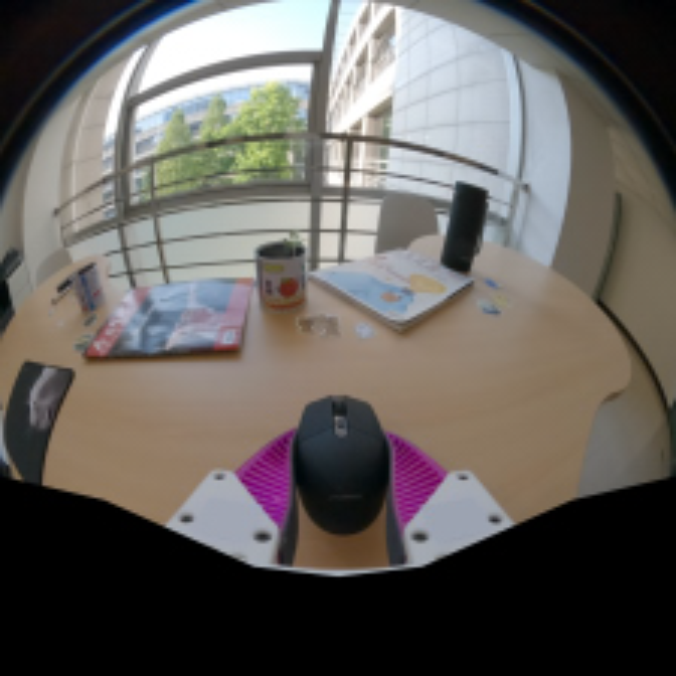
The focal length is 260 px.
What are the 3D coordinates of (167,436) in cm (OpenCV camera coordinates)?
(-16.3, 9.4, 19.9)

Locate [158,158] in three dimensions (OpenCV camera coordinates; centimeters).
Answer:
(-116.6, -115.7, 106.9)

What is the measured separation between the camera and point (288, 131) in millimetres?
1241

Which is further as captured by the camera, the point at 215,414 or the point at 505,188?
the point at 505,188

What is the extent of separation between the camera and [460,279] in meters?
0.50

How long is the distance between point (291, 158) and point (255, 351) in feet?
5.10

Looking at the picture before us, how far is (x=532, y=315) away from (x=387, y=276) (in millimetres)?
323

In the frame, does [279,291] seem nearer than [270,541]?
No

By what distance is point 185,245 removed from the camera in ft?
5.07

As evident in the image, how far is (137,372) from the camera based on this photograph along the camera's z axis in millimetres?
254

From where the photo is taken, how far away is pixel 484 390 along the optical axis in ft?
0.90

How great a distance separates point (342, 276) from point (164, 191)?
1701mm

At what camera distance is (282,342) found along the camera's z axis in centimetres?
32.2

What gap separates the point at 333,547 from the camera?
0.14 metres

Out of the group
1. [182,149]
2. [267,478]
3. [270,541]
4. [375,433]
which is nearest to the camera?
[270,541]

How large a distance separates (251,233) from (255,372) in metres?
1.57

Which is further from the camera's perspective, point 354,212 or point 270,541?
point 354,212

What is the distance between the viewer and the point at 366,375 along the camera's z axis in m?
0.29

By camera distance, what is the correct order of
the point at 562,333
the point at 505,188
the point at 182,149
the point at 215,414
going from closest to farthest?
the point at 215,414
the point at 562,333
the point at 182,149
the point at 505,188

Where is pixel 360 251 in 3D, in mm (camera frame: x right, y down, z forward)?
(151, -580, 1734)

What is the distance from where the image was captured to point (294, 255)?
0.35 meters

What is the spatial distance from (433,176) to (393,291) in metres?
1.53

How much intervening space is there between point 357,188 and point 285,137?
0.57 m
